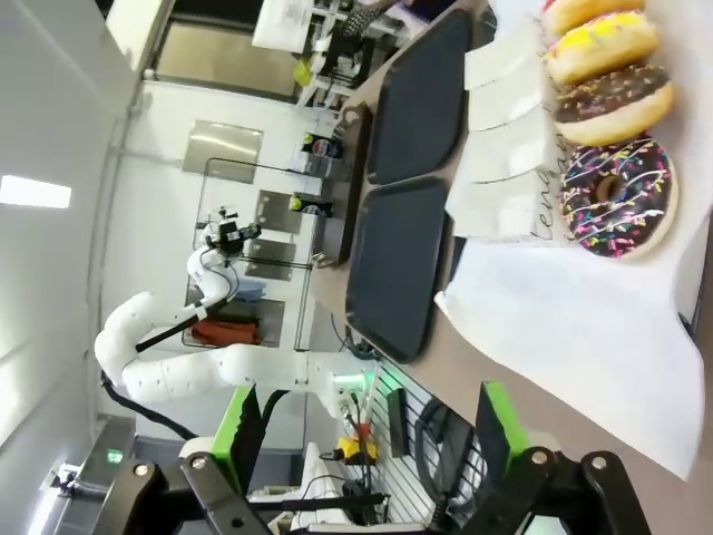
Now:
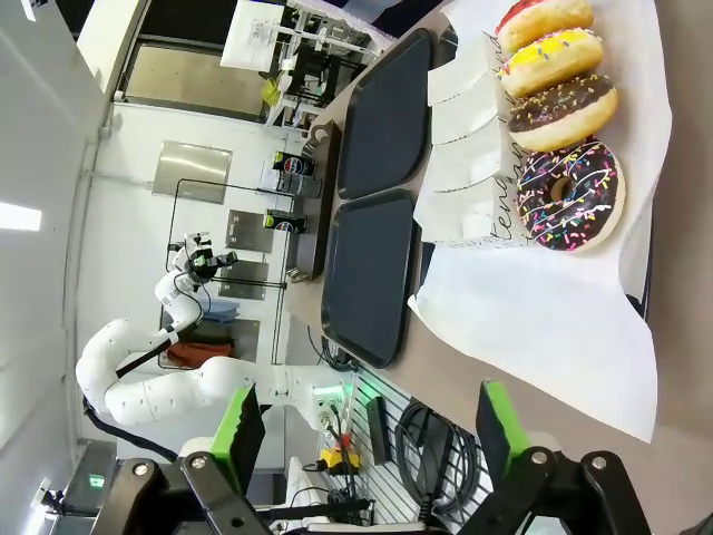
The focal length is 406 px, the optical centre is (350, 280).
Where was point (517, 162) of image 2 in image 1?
[561, 155]
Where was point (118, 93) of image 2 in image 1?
[149, 71]
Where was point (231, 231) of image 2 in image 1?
[260, 211]
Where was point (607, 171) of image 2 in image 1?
[661, 172]
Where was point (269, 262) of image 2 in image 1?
[296, 243]
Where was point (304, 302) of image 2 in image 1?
[329, 289]
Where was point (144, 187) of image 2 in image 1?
[173, 165]
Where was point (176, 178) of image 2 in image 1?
[206, 157]
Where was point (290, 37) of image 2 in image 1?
[323, 18]
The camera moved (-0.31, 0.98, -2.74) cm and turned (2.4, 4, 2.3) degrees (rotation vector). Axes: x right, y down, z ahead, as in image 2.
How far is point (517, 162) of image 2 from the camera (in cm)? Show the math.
Same point in image 1: (561, 155)
Lens distortion: too large to triangulate
Depth by eye ≈ 30.9 cm
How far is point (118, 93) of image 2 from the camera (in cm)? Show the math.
Same point in image 1: (149, 71)
Lens distortion: too large to triangulate
Depth by eye ≈ 303.6 cm
